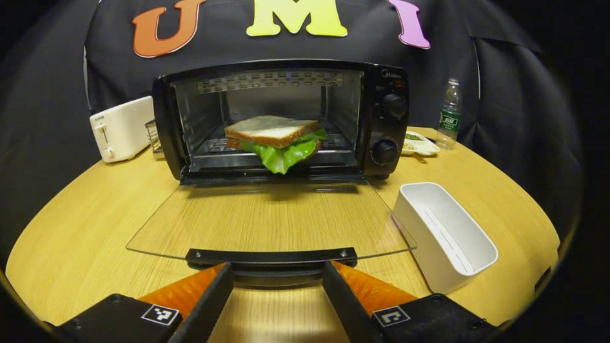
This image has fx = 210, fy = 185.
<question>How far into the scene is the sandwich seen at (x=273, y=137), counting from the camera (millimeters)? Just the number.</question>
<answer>230</answer>
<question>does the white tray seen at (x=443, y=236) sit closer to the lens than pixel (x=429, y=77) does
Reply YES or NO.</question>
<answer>YES</answer>
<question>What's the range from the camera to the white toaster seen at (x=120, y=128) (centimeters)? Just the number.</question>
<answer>31.6</answer>
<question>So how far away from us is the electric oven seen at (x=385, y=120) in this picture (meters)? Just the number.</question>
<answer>0.236</answer>
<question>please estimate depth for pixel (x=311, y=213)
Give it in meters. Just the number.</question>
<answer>0.241</answer>
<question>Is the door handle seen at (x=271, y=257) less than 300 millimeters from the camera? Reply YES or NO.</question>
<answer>YES</answer>
